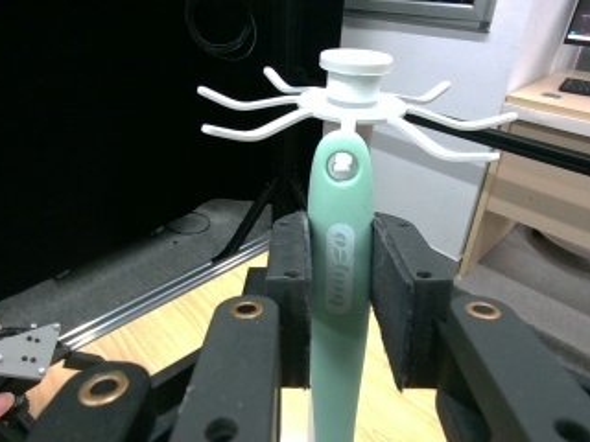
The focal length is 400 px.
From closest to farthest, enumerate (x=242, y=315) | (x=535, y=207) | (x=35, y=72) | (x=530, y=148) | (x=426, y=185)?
(x=242, y=315), (x=530, y=148), (x=35, y=72), (x=535, y=207), (x=426, y=185)

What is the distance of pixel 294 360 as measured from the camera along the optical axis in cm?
8.0

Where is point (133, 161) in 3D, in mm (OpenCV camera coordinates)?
(-579, -215, 1454)

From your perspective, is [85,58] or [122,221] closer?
[85,58]

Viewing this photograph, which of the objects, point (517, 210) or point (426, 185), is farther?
point (426, 185)

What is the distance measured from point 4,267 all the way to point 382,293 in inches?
60.22

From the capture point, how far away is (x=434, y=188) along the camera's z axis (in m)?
1.553

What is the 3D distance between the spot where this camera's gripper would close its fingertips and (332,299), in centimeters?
1.6

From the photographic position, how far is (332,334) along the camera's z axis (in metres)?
0.122

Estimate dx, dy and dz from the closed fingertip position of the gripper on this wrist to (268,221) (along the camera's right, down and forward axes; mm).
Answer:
(-143, -1, 1897)

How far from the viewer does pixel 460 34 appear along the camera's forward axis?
126.6 centimetres

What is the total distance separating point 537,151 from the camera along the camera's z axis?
0.939 meters

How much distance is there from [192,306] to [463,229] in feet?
3.952

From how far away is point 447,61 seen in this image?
132.7 cm

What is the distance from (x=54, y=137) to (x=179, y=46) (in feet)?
1.667

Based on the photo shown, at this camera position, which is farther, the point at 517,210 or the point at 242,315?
the point at 517,210

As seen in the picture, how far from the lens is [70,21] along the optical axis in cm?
113.2

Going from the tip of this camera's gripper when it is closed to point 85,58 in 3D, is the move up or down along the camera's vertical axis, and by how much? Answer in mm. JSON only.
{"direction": "up", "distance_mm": 491}

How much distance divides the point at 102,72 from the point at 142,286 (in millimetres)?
757

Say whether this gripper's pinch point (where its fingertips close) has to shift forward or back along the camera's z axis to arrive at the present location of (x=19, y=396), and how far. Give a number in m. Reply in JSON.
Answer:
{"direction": "forward", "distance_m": 0.274}

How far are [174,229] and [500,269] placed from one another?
143.7 cm

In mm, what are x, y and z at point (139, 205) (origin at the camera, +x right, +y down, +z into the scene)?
(-596, -60, 1551)

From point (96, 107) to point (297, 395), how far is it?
1.155 meters

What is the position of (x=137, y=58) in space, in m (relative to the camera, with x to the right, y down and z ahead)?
(-0.509, -0.528, 1.304)

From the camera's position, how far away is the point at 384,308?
9.2cm

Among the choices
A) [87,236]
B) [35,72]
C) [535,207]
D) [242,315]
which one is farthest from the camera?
[87,236]

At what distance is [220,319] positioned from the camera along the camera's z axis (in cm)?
6.7
